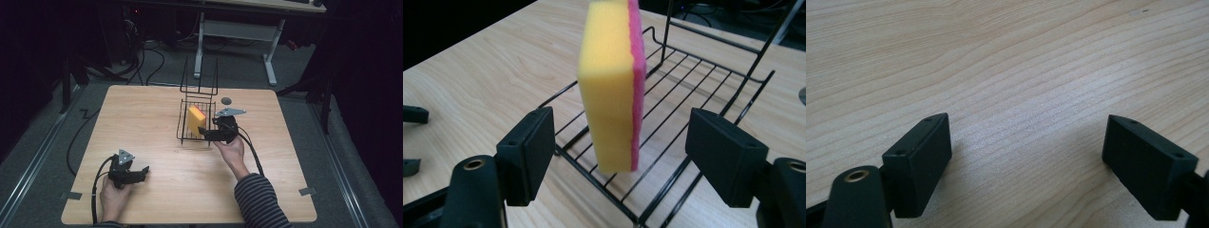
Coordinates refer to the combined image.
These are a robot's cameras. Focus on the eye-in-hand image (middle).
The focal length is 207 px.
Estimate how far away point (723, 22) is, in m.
1.509
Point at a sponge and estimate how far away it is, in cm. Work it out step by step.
Location: (607, 86)
Edges: (578, 86), (643, 86)
Span in the image = 643 - 578 = 65 px
Physical span ≈ 2.8 cm
Distance = focal length * physical span / span in the image = 207 * 2.8 / 65 = 8.9 cm
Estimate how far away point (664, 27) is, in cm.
36.6
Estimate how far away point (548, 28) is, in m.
0.405
